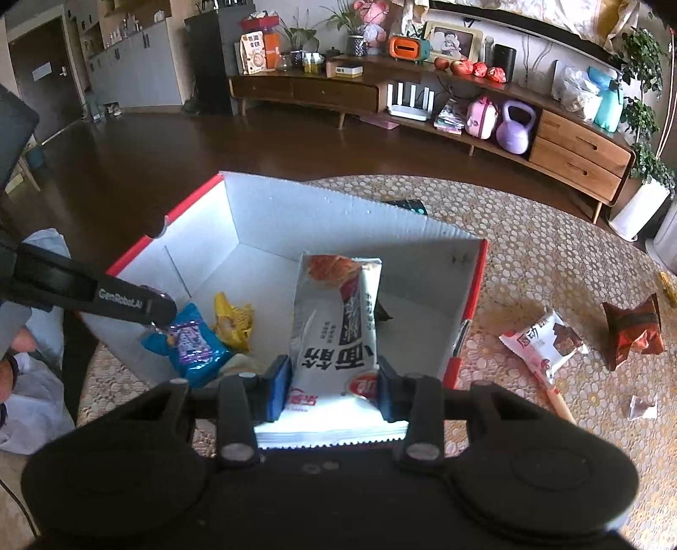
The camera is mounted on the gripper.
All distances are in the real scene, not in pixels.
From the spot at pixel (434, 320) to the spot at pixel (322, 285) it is 17.9 cm.
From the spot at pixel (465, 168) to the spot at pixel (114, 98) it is 410.7 cm.
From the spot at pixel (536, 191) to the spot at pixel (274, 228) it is 156.7 cm.
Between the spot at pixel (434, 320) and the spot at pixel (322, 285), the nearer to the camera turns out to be the spot at pixel (322, 285).
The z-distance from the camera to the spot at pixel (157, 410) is 7.6 cm.
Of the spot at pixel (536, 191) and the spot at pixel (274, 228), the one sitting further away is the spot at pixel (536, 191).
